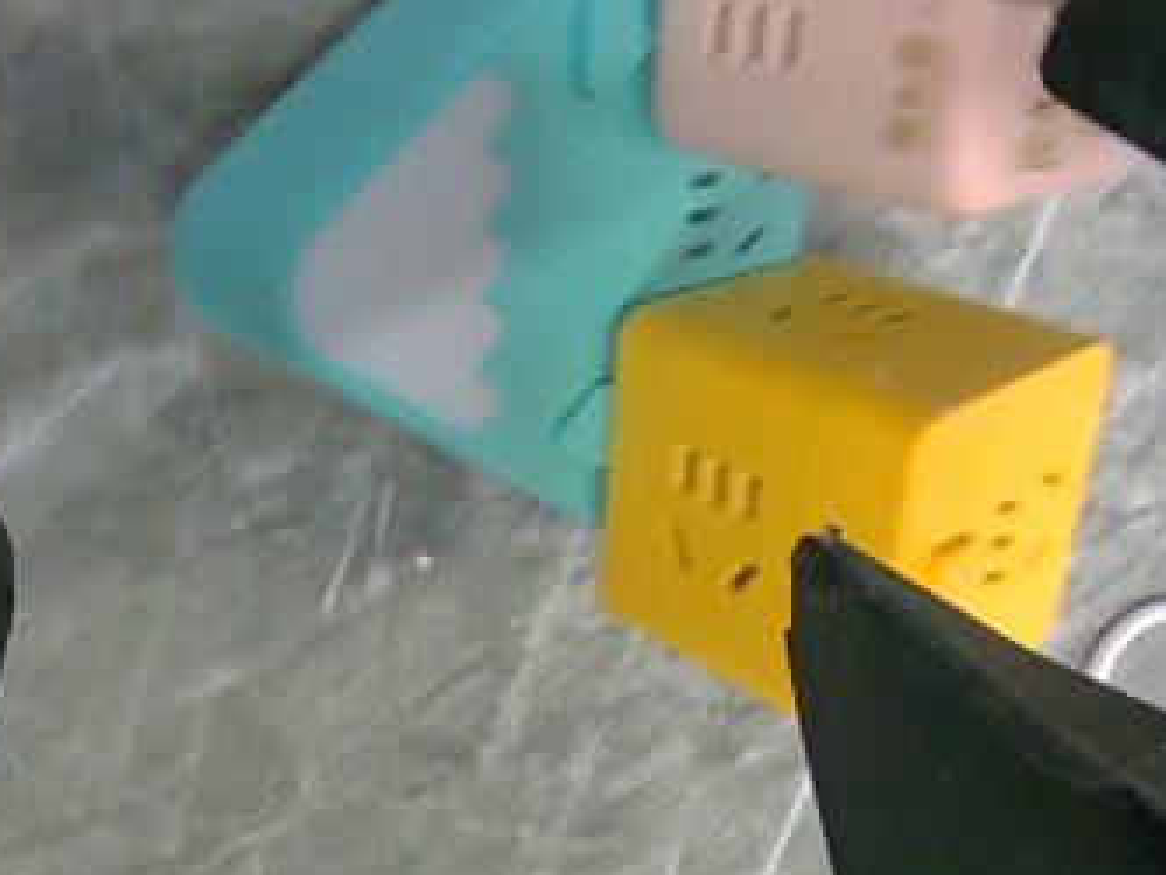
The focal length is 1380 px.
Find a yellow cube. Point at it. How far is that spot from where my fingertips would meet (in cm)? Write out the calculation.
Where the fingertips would meet: pixel (395, 560), depth ≈ 14.9 cm
Yellow cube: pixel (810, 397), depth ≈ 20.5 cm
Forward = object depth − fingertip depth = 20.5 − 14.9 = 5.6 cm
Right of the fingertips ≈ 6.0 cm
Down from the fingertips ≈ -1.8 cm
Distance = √(forward² + right² + down²) = √(5.6² + 6.0² + (-1.8)²) = 8.4 cm
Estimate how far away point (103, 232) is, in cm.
22.6
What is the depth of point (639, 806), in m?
0.339
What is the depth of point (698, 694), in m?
0.335
